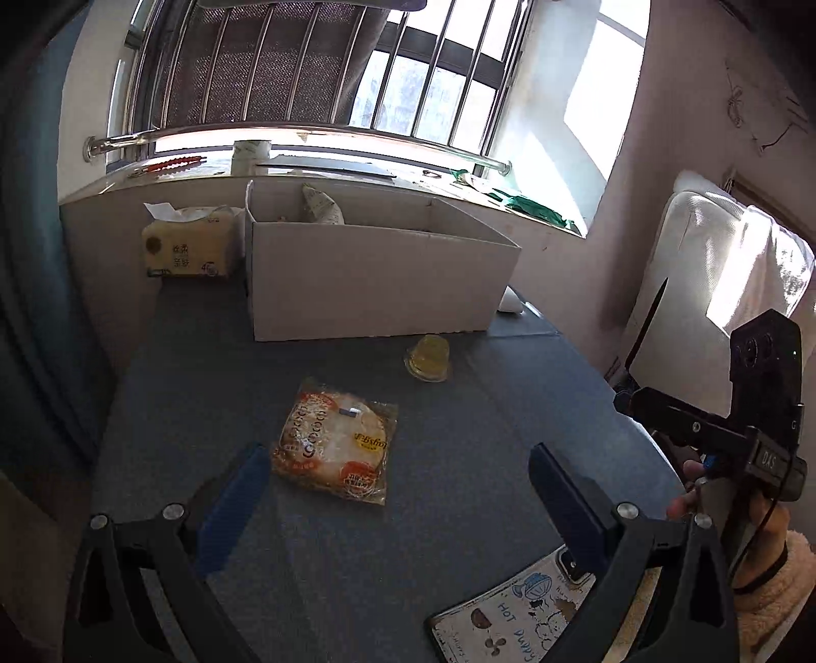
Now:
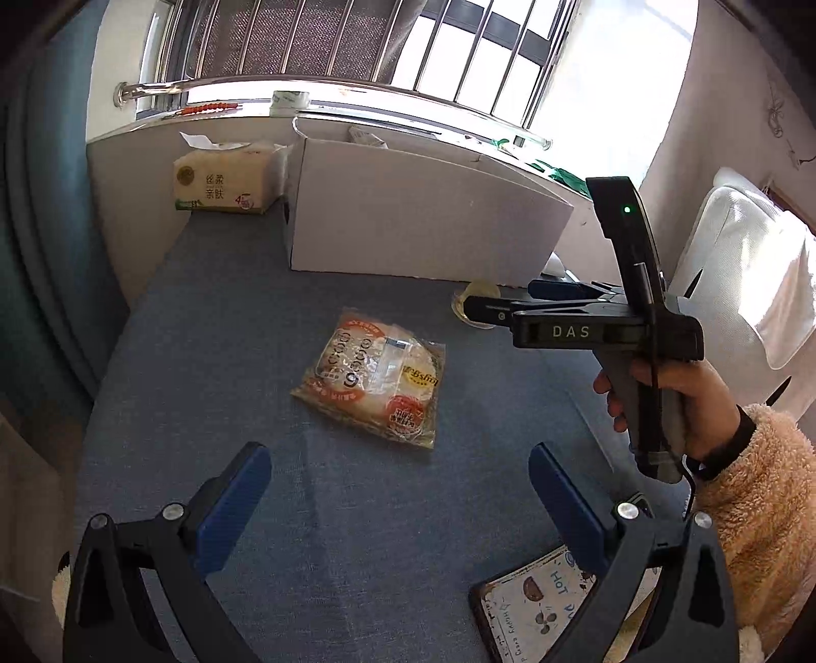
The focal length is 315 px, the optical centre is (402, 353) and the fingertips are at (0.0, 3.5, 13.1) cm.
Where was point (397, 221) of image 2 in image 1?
[348, 290]
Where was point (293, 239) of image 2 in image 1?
[254, 315]
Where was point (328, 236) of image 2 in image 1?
[284, 310]
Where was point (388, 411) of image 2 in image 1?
[342, 476]
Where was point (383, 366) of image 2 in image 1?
[336, 435]
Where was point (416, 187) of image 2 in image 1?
[361, 257]
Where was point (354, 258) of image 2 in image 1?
[311, 327]
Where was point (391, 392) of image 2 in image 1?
[344, 459]
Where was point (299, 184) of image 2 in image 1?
[252, 266]
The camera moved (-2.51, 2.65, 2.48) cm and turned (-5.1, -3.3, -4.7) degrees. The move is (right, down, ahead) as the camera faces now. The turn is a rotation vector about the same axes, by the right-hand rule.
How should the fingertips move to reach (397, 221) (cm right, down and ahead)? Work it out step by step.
Match in image 1: (348, 290)
Lens distortion: too large to triangulate
Depth by eye ≈ 25.1 cm
Right of the camera ≈ -0.4 cm
Down from the camera ≈ -11.2 cm
From the fingertips = (right, down, depth) − fingertips = (-0.4, -11.2, 25.1) − (0.0, 3.5, 13.1) = (-0.4, -14.7, 12.0) cm
Would the fingertips close on that exact spot? no
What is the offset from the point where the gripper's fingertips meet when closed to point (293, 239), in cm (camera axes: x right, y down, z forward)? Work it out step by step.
Match in image 1: (254, 315)
Lens distortion: too large to triangulate
Depth by eye ≈ 24.2 cm
Right of the camera ≈ -9.2 cm
Down from the camera ≈ -9.6 cm
From the fingertips = (right, down, depth) − fingertips = (-9.2, -9.6, 24.2) − (0.0, 3.5, 13.1) = (-9.2, -13.1, 11.1) cm
Would the fingertips close on that exact spot? no
